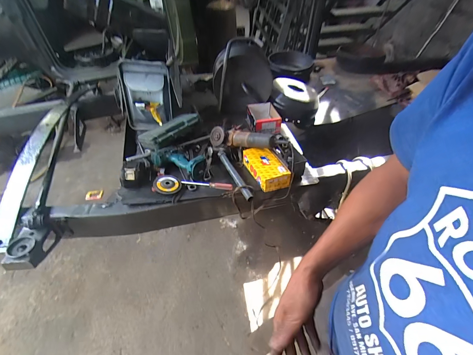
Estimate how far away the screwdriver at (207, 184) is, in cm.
91.3
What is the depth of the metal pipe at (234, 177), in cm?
96.1
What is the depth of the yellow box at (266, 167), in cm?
96.3
